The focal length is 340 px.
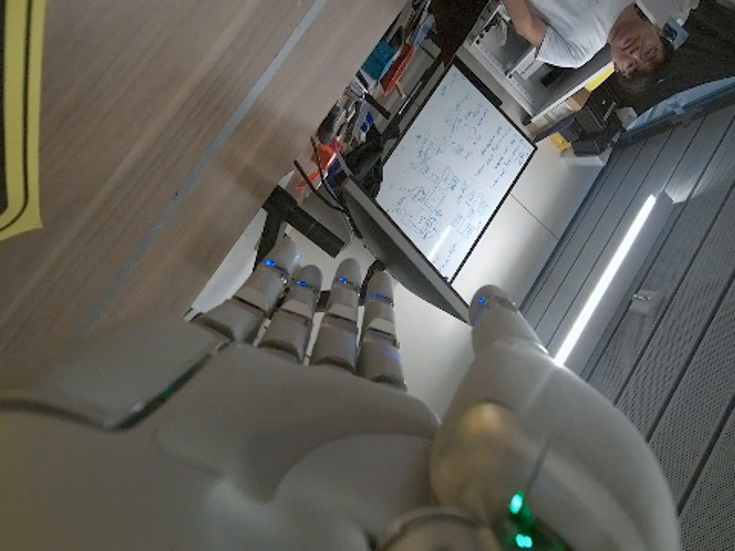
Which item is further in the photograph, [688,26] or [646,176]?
[646,176]

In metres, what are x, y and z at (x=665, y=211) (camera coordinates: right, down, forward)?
(1.716, -0.338, 1.794)

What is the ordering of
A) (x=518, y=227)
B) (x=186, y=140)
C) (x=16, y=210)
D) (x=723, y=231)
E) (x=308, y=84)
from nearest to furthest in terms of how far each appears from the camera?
(x=16, y=210) < (x=186, y=140) < (x=308, y=84) < (x=723, y=231) < (x=518, y=227)

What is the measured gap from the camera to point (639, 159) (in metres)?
2.29

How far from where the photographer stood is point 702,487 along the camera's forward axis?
1.05m

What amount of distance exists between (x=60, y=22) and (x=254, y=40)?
0.475 feet

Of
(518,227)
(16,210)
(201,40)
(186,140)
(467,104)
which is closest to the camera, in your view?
(16,210)

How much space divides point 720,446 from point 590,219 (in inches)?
66.12

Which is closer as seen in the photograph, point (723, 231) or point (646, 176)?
point (723, 231)

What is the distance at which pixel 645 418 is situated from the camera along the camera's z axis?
1329 mm

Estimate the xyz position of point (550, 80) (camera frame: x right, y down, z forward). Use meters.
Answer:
(1.232, -1.207, 2.184)

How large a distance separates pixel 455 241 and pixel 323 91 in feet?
5.82

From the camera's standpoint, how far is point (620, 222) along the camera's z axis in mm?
2106

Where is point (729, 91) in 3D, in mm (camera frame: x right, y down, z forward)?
(2125, -1001, 1806)

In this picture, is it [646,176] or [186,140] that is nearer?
[186,140]

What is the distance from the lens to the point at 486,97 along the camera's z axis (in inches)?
79.90

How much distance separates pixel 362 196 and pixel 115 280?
424mm

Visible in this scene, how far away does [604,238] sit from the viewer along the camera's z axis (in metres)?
2.17

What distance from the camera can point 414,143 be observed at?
6.602ft

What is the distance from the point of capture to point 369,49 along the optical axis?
0.57m

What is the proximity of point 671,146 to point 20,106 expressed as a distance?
118.18 inches

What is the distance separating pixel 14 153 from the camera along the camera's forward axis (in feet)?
0.52

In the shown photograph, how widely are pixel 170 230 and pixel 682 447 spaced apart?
1731mm
